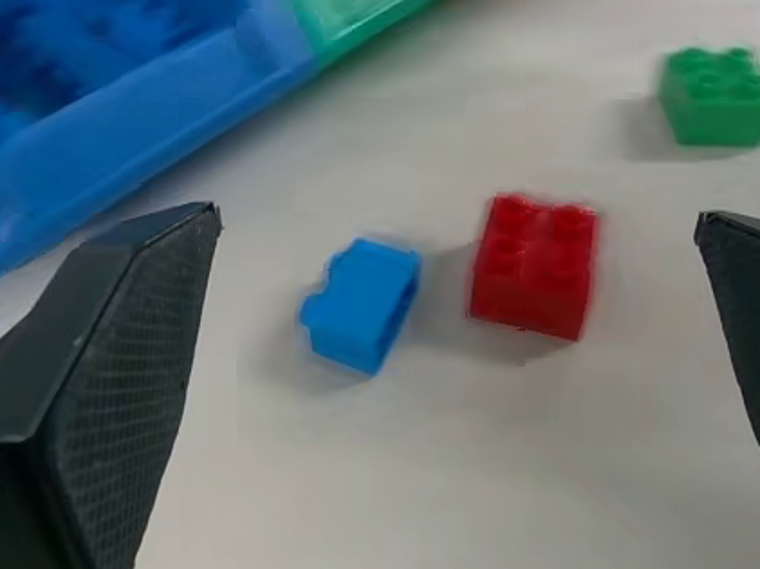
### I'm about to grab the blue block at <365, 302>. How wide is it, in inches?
approximately 1.0 in

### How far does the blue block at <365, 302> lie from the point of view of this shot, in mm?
approximately 186 mm

